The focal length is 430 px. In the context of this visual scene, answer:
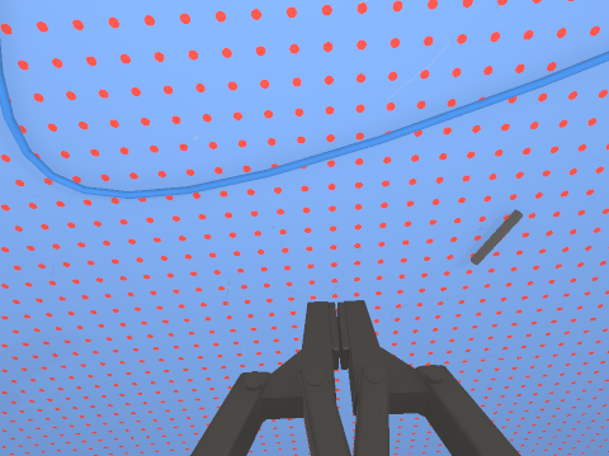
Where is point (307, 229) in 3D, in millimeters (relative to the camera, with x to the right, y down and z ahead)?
(2, 1, 186)

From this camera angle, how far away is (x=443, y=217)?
0.184 meters

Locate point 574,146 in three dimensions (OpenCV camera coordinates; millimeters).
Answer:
(104, -31, 163)

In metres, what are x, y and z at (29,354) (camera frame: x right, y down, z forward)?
(-0.146, 0.067, 0.236)

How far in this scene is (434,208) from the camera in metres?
0.181

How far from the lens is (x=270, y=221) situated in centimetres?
18.3

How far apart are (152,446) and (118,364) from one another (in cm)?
10.0

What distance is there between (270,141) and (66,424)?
24.6cm

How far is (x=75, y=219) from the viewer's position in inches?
7.09

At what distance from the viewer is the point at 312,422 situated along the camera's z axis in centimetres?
9.8

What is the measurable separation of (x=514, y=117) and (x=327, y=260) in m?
0.096

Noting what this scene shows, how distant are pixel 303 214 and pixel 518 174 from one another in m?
0.088

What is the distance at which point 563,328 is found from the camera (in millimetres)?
235

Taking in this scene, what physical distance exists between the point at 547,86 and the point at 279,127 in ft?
0.310

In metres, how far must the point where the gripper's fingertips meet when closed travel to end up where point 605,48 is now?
0.124

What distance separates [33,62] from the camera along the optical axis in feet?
0.461

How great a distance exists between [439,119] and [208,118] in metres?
0.081

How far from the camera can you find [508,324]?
232mm

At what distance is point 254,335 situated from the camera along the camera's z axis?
9.10 inches
